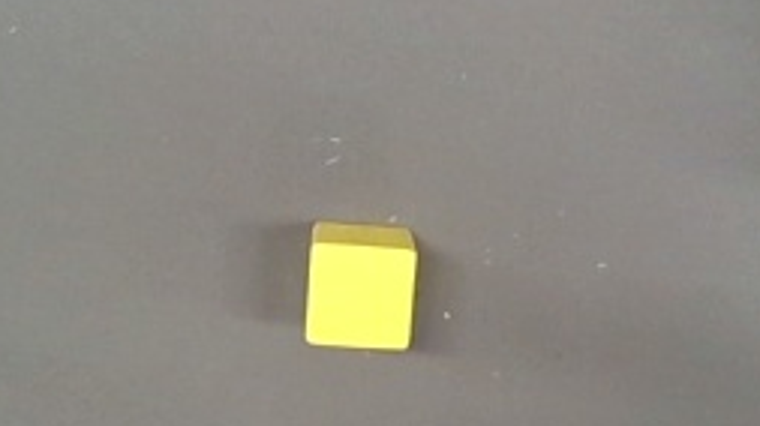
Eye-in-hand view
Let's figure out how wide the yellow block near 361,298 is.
4.7 cm
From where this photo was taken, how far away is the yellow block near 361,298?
54.3 cm
